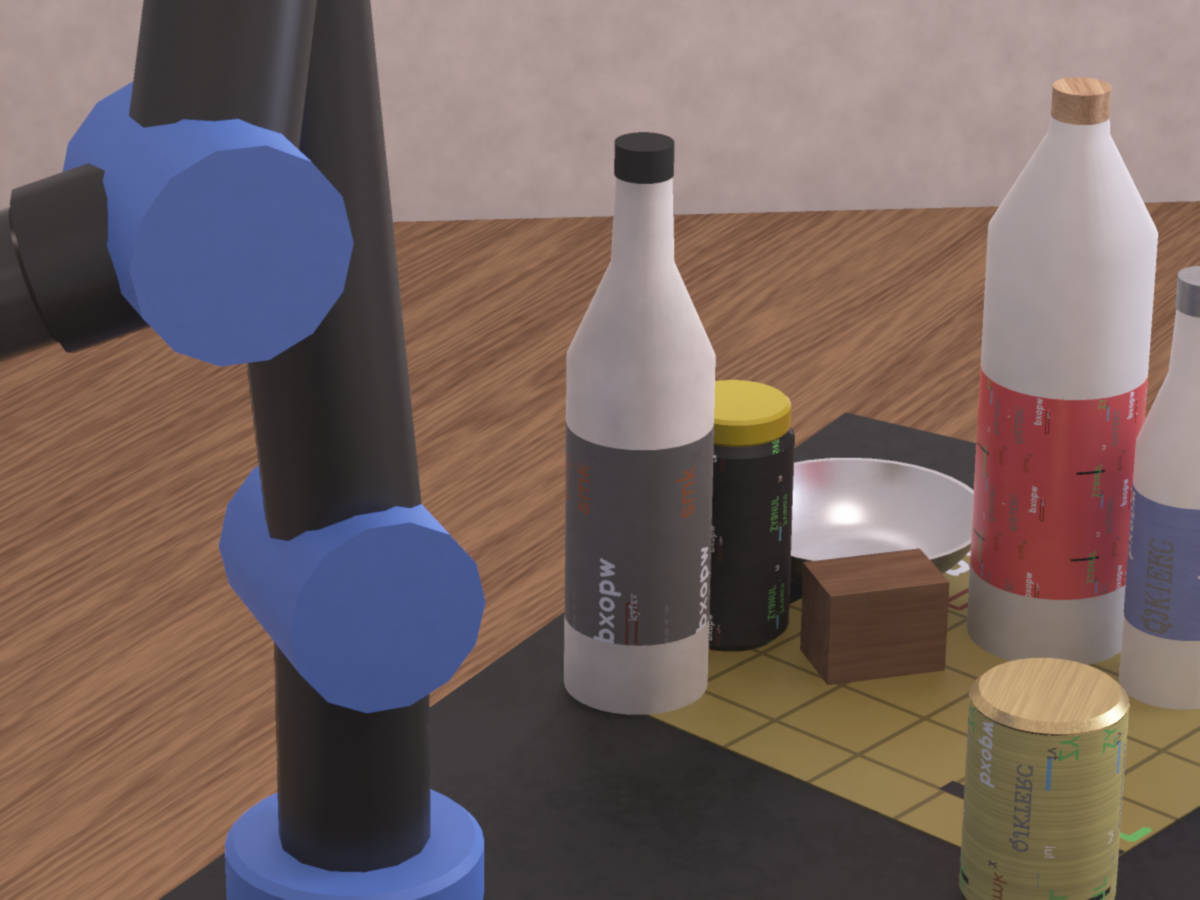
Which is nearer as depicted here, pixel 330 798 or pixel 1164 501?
pixel 330 798

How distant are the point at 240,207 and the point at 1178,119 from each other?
3570mm

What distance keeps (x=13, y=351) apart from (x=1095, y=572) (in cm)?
70.1

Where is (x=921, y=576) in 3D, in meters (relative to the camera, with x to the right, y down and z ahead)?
(0.170, 0.067, 2.056)

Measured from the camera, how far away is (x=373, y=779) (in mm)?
1781

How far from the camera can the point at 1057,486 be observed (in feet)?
6.67

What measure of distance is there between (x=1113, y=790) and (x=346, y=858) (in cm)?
35.7

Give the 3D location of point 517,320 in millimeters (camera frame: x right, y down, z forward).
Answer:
(-98, -154, 4614)

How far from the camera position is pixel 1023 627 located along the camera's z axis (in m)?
2.07

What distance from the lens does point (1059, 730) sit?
177.7 centimetres

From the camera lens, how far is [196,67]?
1558 mm

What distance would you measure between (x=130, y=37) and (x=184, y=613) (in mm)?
1146

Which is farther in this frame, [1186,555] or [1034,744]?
[1186,555]

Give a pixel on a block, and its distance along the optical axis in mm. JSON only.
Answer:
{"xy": [874, 616], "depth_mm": 2045}

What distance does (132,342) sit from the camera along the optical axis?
14.884 feet

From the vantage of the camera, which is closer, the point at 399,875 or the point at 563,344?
the point at 399,875

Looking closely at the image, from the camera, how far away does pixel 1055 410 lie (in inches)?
79.40

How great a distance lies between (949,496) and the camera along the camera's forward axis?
7.238ft
